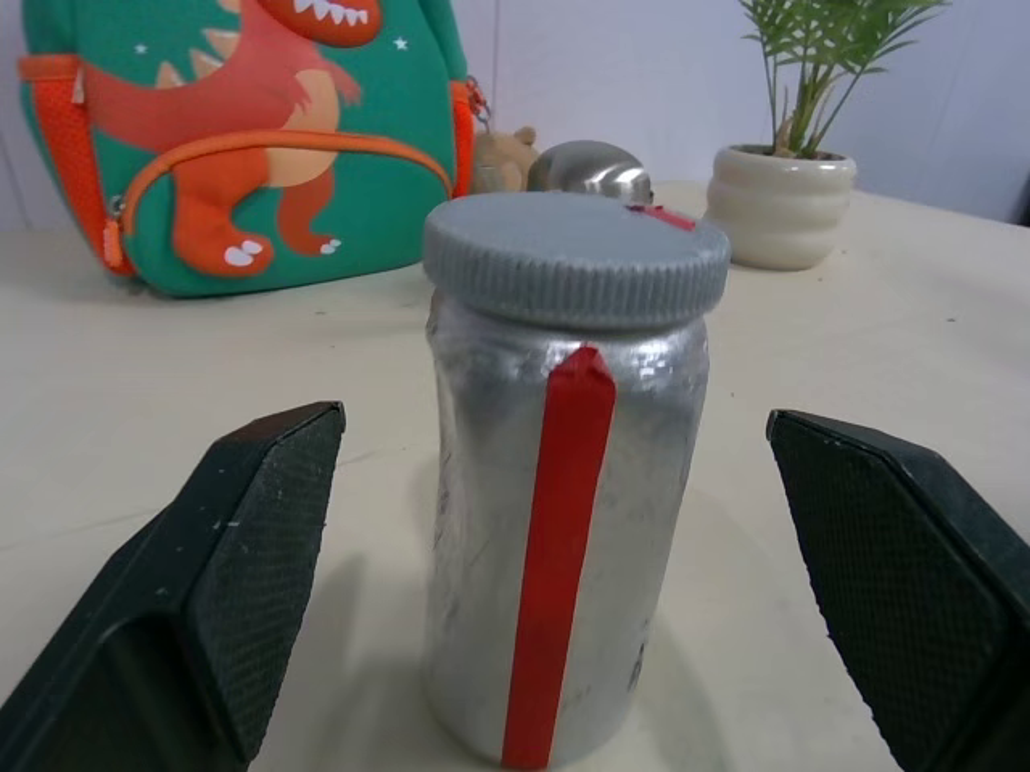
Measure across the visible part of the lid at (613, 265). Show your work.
Actual size ≈ 4.3 cm
Opposite edges: (425, 248), (724, 276)
Apparent size = √((724 - 425)² + (276 - 248)²) = 300 px
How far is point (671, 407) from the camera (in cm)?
9.1
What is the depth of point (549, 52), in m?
0.649
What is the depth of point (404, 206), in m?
0.425
